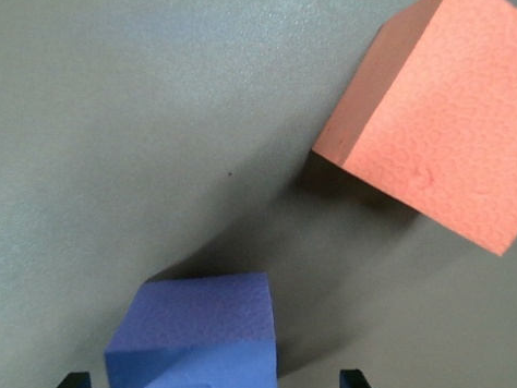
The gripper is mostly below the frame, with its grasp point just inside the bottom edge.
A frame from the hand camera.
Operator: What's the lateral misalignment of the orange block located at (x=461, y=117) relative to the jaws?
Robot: Right by 0.072 metres
